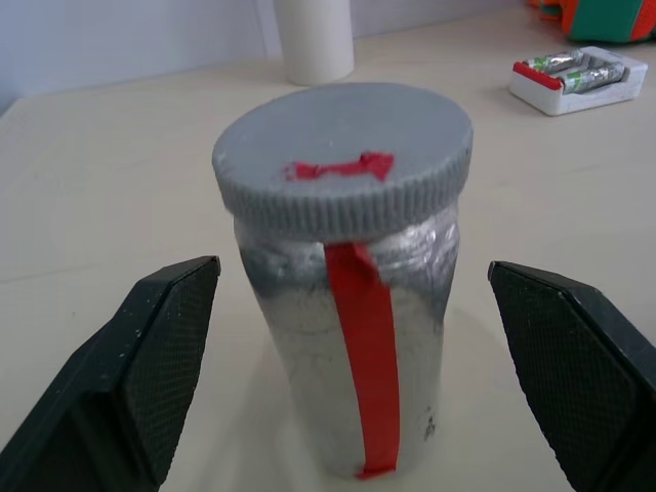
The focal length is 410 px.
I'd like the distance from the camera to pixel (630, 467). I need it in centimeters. 6.0 cm
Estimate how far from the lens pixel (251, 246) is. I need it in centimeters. 7.3 cm
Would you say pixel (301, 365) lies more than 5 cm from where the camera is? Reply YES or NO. YES
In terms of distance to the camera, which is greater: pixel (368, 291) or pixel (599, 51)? Pixel (599, 51)
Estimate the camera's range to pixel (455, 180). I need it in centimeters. 6.9 cm
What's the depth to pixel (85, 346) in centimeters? 6.3 cm
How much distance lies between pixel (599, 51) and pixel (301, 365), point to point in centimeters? 33.2 cm
